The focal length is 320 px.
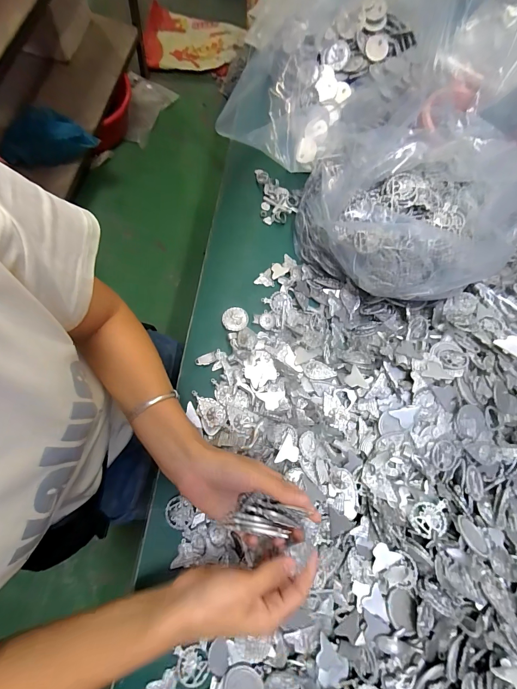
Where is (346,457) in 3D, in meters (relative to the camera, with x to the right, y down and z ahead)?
(0.100, 0.132, 0.376)

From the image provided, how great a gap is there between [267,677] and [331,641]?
0.078 metres

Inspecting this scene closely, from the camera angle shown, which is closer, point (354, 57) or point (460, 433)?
point (460, 433)

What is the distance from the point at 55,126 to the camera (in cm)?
96.6

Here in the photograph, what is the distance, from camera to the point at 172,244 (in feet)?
4.120

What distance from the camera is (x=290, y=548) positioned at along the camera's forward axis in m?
0.297

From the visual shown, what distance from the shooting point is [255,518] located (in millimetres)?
305

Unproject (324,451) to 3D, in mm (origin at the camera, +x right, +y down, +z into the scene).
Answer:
(77, 130, 387)

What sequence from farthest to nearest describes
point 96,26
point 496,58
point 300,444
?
point 96,26, point 496,58, point 300,444

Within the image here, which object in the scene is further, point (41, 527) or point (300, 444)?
point (300, 444)

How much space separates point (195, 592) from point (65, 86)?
159.5 cm

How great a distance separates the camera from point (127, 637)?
9.83 inches

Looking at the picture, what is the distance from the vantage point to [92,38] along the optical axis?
1147mm

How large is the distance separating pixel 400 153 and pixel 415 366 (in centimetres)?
25.4

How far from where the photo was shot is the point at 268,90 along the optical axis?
49.8 cm

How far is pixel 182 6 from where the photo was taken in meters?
1.735

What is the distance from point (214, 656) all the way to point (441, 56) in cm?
93.2

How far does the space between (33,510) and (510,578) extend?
0.457 m

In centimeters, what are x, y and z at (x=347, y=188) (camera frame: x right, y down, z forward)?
(11.2, -19.9, 42.1)

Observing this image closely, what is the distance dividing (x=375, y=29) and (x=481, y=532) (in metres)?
0.754

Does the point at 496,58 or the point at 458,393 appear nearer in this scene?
the point at 458,393

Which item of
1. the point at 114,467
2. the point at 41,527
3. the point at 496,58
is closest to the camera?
the point at 41,527

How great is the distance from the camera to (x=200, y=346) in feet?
1.432
